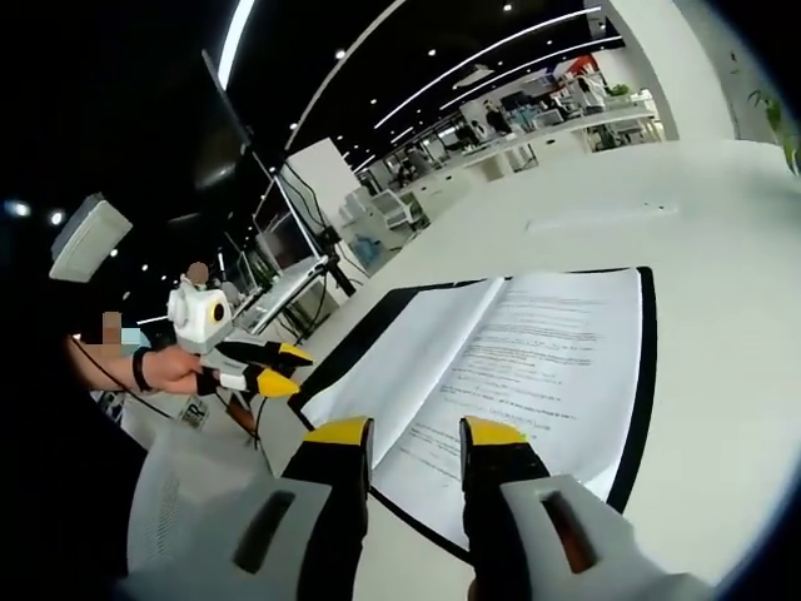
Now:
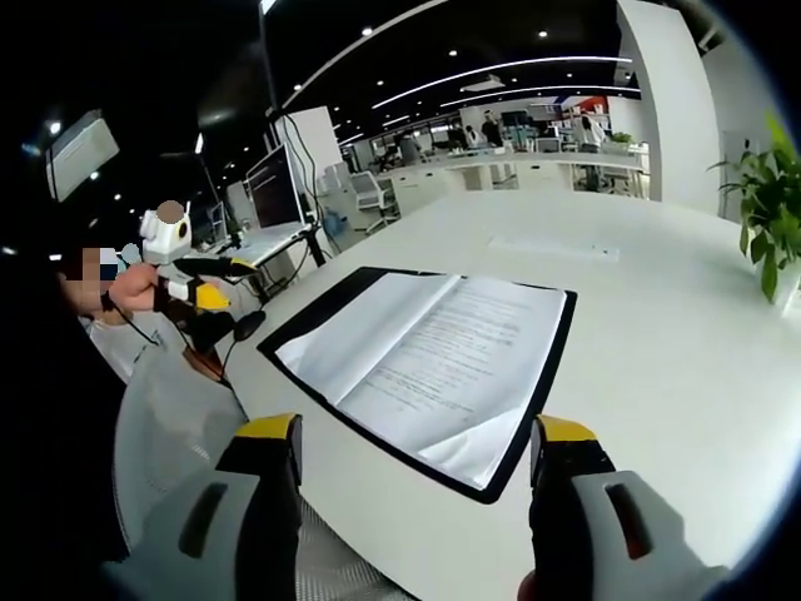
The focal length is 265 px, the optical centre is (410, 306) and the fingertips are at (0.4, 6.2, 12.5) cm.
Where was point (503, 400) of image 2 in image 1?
[592, 452]
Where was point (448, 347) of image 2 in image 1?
[503, 384]
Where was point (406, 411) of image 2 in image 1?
[452, 487]
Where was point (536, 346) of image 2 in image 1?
[622, 356]
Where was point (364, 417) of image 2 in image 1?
[403, 495]
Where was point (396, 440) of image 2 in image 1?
[442, 527]
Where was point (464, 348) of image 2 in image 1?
[526, 382]
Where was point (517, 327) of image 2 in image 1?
[591, 334]
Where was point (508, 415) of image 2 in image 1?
[606, 472]
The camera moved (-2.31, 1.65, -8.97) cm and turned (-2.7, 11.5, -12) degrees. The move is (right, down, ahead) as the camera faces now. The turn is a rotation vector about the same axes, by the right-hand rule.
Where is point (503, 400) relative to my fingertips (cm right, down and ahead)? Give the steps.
Same point in image 1: (592, 452)
Lens distortion: too large to triangulate
Depth ≈ 23.1 cm
Right of the camera ≈ 8.8 cm
Down from the camera ≈ 9.0 cm
From the fingertips = (right, down, depth) − fingertips = (8.8, 9.0, 23.1) − (0.4, 6.2, 12.5) = (8.4, 2.8, 10.6) cm
Is that point where the fingertips would close? no
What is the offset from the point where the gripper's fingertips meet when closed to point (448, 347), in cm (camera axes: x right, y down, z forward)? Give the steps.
Same point in image 1: (503, 384)
Lens distortion: too large to triangulate
Depth ≈ 31.2 cm
Right of the camera = (x − centre x) × depth / focal length = (448 − 410) × 31.2 / 265 = 4.5 cm
Down from the camera = (y − centre y) × depth / focal length = (347 − 306) × 31.2 / 265 = 4.8 cm
From the fingertips = (right, down, depth) − fingertips = (4.5, 4.8, 31.2) − (0.4, 6.2, 12.5) = (4.1, -1.4, 18.7) cm
Is that point where the fingertips would close? no
